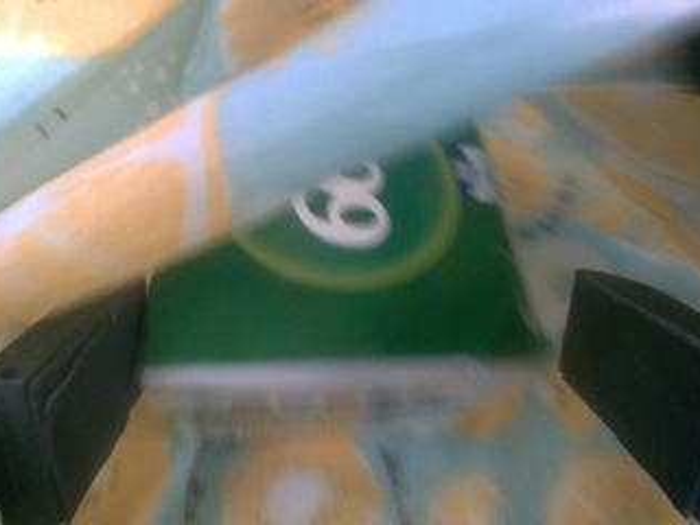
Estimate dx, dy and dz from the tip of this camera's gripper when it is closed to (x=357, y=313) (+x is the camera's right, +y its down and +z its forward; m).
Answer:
(0.002, 0.008, 0.028)

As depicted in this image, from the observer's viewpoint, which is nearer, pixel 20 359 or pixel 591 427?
pixel 20 359

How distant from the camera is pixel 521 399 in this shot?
0.534 feet

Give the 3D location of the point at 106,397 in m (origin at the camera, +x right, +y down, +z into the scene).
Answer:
(-0.040, 0.022, 0.074)

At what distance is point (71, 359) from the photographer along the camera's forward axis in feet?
0.211

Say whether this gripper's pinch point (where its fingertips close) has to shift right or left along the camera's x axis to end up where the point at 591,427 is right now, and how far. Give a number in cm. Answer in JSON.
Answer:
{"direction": "right", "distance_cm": 7.8}

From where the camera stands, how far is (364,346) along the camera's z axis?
141 millimetres

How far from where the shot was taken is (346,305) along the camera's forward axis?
0.463 feet

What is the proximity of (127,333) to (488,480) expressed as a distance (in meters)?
0.113

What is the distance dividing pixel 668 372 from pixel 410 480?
8.2cm

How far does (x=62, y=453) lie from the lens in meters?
0.062

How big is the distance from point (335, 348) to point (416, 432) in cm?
3.7

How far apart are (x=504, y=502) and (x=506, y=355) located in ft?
0.152

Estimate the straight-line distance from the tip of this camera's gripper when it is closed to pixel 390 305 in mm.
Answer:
35

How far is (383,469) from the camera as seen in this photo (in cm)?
13.7

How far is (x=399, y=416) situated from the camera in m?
0.147

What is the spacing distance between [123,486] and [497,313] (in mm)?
125

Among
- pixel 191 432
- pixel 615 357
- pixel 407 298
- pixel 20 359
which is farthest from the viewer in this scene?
pixel 407 298

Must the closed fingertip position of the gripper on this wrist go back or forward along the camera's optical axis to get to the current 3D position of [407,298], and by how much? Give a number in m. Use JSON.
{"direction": "forward", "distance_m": 0.036}

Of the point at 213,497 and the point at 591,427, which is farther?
the point at 591,427

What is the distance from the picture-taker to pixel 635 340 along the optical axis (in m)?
0.082

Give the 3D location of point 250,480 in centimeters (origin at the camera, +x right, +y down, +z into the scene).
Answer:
(-2.9, 6.3, 13.5)

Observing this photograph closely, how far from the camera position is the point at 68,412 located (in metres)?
0.063

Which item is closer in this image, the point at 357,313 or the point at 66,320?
the point at 66,320

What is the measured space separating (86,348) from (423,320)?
0.104 m

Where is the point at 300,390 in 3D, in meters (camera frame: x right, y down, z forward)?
(-0.014, 0.037, 0.135)

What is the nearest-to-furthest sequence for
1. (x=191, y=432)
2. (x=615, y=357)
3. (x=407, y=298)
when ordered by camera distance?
1. (x=615, y=357)
2. (x=191, y=432)
3. (x=407, y=298)
